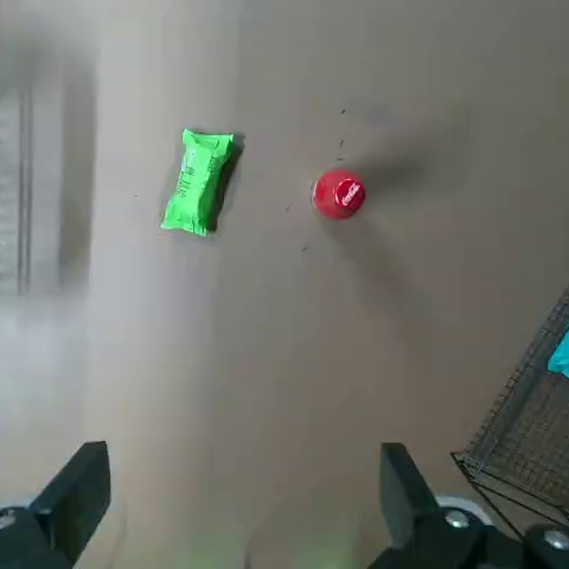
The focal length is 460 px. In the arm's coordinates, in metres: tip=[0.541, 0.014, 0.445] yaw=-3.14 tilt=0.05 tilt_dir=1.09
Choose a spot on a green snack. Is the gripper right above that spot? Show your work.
Green snack: pixel (197, 180)
Where the gripper would land: (275, 273)
Offset right in the picture ≈ -0.090 m
Offset up in the picture ≈ 0.115 m
Picture right, in the arm's axes = (cos(yaw), sin(yaw)) = (cos(-3.14), sin(-3.14)) = (-1.000, -0.002)
Picture up, in the arm's axes = (-sin(yaw), cos(yaw)) = (0.002, -1.000)
Move = offset right × picture right + offset up × picture up = -0.090 × (-1.000, -0.002) + 0.115 × (0.002, -1.000) = (0.090, -0.115) m
Goal = tip + move = (0.541, 0.014) + (0.090, -0.115) = (0.631, -0.101) m
Distance to move = √(0.090² + (-0.115)²) = 0.146 m
Lined up (within 0.02 m)? 0.146 ≥ 0.02, so no
